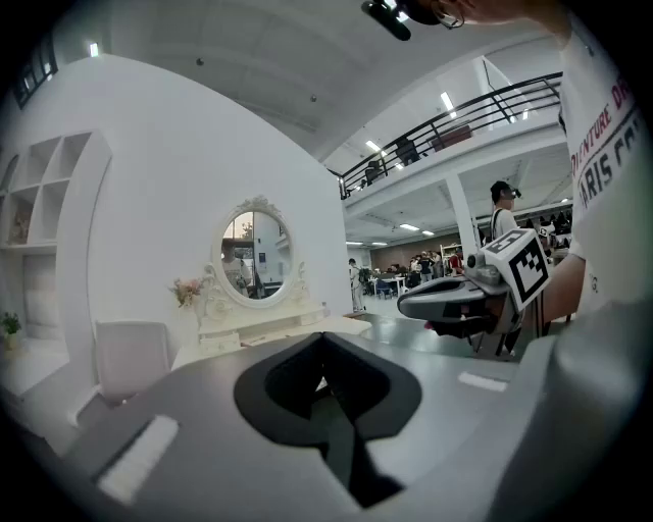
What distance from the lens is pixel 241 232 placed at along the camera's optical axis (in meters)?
0.886

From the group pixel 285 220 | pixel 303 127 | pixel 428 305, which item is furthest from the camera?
pixel 303 127

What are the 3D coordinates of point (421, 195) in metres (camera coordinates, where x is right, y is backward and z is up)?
(2.143, -2.944, 1.422)

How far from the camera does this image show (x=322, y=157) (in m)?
3.991

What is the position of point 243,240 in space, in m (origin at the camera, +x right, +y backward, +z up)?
(-0.510, -0.891, 0.119)

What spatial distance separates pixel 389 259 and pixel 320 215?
495.9 cm

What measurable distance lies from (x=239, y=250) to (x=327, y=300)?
2.386 feet

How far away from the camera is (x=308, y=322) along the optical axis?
928 millimetres

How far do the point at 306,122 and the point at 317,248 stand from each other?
3.931 meters

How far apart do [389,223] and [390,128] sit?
2813mm

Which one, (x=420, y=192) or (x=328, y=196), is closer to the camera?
(x=328, y=196)

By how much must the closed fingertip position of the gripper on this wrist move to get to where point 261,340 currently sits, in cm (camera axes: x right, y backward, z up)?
(-33.8, -60.6, -36.9)

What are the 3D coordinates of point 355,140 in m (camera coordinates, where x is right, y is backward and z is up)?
(0.824, -3.522, 3.233)

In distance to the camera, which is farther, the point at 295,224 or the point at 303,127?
the point at 303,127

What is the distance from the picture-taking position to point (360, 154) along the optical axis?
3923mm

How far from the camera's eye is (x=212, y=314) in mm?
692

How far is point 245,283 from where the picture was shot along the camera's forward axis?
86.3 cm

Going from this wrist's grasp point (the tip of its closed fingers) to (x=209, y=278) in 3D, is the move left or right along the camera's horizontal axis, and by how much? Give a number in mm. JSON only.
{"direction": "left", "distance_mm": 626}

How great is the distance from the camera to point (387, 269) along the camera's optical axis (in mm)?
5492

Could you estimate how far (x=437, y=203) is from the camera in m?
3.366

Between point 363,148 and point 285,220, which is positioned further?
point 363,148

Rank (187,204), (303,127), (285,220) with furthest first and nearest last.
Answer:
(303,127), (285,220), (187,204)

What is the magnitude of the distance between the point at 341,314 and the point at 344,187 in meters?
4.205

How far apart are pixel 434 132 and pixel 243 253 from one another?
13.451 ft

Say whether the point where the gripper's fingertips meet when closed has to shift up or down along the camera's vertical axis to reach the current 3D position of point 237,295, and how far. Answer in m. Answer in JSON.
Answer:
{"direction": "down", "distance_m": 0.150}

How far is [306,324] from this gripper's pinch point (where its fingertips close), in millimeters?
894

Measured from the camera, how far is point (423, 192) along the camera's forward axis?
2780 millimetres
